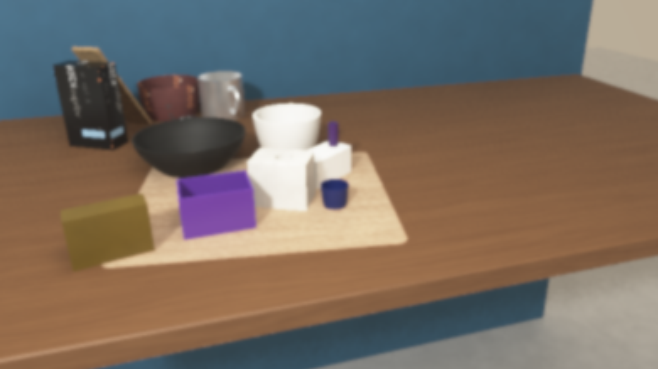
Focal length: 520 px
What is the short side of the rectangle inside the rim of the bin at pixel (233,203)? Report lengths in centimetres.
Roughly 5 centimetres
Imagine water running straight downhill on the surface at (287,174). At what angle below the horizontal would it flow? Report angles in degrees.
Roughly 90 degrees
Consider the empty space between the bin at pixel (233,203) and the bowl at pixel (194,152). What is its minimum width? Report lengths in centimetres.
Roughly 9 centimetres
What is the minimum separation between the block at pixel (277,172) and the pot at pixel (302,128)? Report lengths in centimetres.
Roughly 8 centimetres
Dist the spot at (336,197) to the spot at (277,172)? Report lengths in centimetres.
Roughly 8 centimetres
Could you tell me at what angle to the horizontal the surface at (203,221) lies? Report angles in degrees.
Roughly 90 degrees
